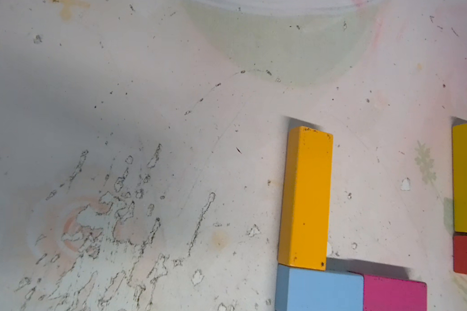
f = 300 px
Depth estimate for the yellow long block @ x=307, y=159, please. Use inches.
About 8.2 in.
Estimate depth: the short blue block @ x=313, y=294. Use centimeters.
It's 19.7 cm away.
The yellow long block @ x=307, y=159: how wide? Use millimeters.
The yellow long block @ x=307, y=159: about 32 mm.
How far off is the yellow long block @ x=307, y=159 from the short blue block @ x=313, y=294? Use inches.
Around 3.3 in, point to point.
